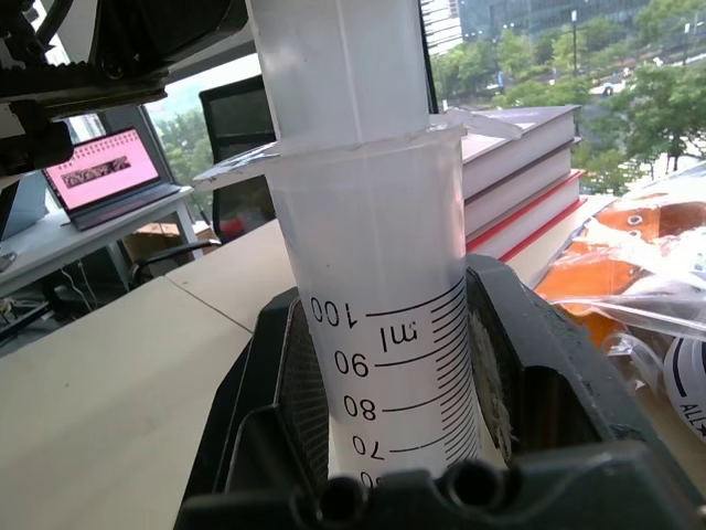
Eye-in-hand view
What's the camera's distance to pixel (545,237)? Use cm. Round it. That's 37 cm.
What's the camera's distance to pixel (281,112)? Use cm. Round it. Depth: 7 cm.
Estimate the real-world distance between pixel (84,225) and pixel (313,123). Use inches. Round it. Close to 45 in.
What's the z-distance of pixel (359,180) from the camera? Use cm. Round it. That's 7 cm.
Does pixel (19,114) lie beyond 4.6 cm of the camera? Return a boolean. True
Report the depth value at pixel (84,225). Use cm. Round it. It's 103 cm away.
